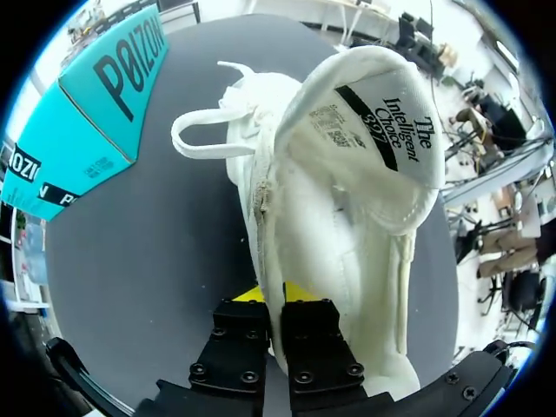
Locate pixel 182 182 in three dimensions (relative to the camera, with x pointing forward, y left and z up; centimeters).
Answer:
(16.8, 9.9, 3.1)

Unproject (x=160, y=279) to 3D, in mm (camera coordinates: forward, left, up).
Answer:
(142, 113, -64)

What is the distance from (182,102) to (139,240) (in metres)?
0.19

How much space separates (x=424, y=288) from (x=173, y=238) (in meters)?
0.29

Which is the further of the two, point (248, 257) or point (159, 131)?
point (159, 131)

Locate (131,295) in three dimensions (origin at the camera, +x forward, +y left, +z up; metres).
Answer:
(0.132, 0.155, -0.087)

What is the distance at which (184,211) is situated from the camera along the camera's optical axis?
0.16 metres

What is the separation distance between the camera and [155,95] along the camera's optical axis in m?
0.20

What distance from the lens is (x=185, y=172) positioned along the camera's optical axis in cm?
17.1

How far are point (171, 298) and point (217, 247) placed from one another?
0.07 metres

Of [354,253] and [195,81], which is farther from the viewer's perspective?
[195,81]

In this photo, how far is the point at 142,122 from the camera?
183 millimetres

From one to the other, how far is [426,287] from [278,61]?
40.9cm

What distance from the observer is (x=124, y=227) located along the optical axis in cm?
14.9

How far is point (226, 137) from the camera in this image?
18.4 centimetres

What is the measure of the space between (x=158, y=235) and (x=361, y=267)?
0.19 meters

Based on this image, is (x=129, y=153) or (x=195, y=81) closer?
(x=129, y=153)

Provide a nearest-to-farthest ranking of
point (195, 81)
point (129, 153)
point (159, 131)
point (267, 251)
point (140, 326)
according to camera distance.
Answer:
point (267, 251)
point (140, 326)
point (129, 153)
point (159, 131)
point (195, 81)

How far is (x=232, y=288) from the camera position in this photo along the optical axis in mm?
147

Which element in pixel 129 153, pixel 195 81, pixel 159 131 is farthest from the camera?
pixel 195 81

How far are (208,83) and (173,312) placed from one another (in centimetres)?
29.7

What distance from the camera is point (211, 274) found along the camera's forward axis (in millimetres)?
149

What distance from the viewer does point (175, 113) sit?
0.627 ft
